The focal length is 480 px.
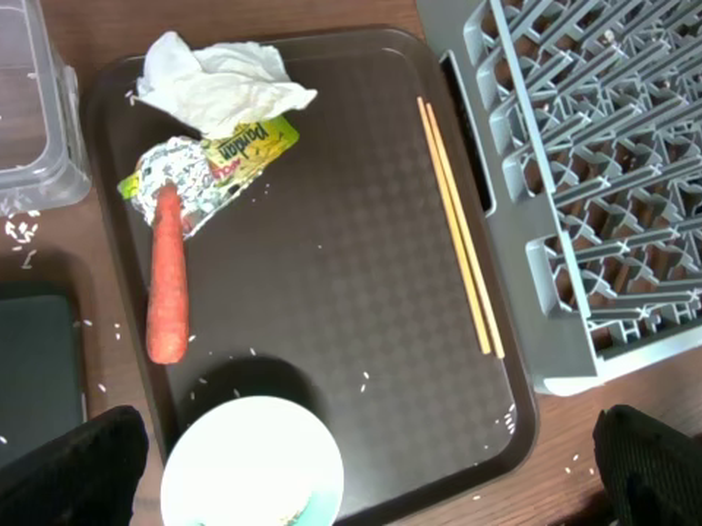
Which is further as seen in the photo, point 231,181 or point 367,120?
point 367,120

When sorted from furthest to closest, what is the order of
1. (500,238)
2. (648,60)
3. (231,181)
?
(648,60) > (500,238) > (231,181)

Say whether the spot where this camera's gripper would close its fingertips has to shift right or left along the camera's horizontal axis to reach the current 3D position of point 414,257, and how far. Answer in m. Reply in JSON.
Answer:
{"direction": "right", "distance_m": 0.052}

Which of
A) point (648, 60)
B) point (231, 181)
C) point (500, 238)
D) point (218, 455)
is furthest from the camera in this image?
point (648, 60)

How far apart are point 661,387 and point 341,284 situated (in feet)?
1.107

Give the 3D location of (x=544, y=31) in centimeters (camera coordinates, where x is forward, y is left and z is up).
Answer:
(44.6, -18.7, 22.3)

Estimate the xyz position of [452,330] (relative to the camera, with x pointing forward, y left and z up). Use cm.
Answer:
(41.2, -8.9, -5.9)

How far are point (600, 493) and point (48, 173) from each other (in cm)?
50.7

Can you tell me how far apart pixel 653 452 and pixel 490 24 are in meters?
0.383

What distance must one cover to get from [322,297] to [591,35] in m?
0.375

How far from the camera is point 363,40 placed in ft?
1.398

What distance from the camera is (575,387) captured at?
1.276ft

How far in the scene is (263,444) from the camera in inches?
14.00

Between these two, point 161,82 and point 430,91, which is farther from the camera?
point 430,91

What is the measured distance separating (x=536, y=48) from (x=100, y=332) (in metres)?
0.463

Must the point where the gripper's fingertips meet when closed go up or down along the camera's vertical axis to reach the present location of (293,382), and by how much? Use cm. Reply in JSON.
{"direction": "down", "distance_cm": 6.1}

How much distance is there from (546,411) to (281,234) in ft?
0.934

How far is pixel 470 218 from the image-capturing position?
42.2 centimetres

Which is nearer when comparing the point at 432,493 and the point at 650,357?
the point at 432,493

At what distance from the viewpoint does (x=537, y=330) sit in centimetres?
38.7

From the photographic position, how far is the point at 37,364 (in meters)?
0.343

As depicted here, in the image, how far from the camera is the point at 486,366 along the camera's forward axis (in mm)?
415

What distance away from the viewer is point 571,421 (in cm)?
42.7

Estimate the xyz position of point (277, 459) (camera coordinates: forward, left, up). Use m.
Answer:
(0.358, 0.055, -0.147)

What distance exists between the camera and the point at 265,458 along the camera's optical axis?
1.171 feet

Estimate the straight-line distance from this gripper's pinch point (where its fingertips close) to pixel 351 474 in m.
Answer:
0.316

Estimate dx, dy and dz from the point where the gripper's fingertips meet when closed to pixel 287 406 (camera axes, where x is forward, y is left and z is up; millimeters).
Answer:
(239, 48, -67)
